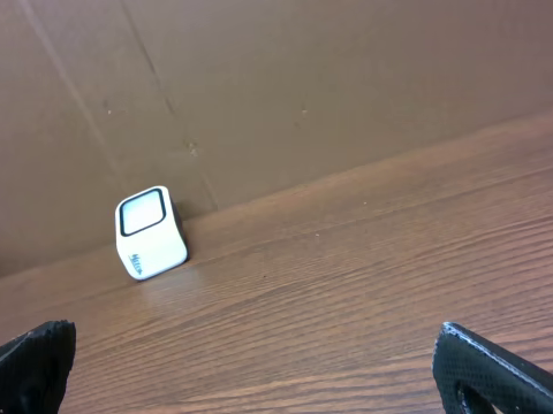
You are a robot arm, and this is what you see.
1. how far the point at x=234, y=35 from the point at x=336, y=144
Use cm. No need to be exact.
It comes to 23cm.
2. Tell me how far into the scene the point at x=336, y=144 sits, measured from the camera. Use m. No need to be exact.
It's roughly 0.60m from the lens.
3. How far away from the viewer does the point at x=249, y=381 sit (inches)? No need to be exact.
Close to 12in.
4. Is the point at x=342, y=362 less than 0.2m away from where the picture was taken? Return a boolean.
False
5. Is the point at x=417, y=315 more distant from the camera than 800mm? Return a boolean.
False
